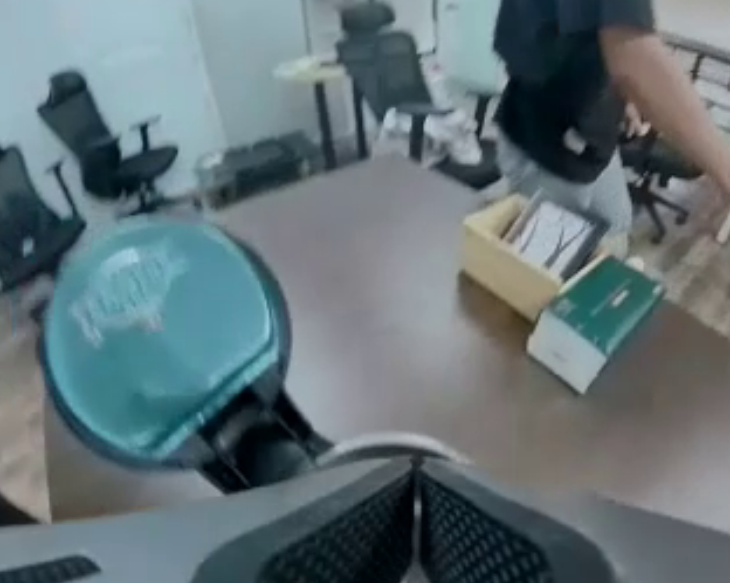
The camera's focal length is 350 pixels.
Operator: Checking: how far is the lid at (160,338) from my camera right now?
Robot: 0.112 m.
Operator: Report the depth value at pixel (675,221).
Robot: 1.715 m.
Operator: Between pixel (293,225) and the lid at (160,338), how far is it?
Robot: 0.570 m.
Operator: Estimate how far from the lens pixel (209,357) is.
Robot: 0.114 m.
